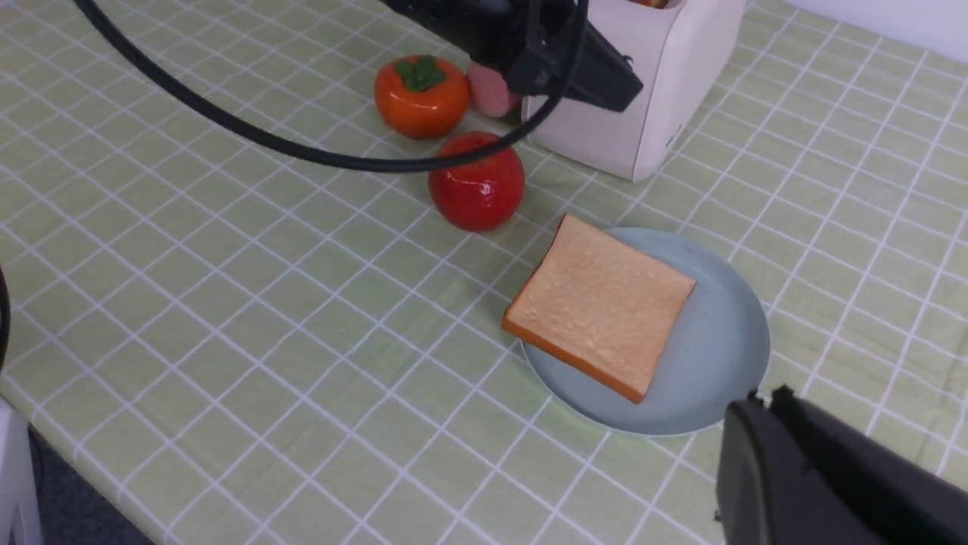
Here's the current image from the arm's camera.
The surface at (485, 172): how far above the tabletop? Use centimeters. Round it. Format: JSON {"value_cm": 7}
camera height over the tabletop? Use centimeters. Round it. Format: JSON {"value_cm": 45}
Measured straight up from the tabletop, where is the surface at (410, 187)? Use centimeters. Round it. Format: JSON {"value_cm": 0}
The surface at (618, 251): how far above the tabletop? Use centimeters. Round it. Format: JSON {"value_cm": 4}
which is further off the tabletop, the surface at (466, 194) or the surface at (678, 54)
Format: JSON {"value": "surface at (678, 54)"}
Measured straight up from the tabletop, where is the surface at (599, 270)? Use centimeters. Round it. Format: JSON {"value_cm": 5}
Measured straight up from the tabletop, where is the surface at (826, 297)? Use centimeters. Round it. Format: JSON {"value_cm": 0}
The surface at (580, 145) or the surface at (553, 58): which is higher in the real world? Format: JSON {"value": "surface at (553, 58)"}
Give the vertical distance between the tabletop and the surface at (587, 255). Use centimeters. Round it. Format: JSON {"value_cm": 4}
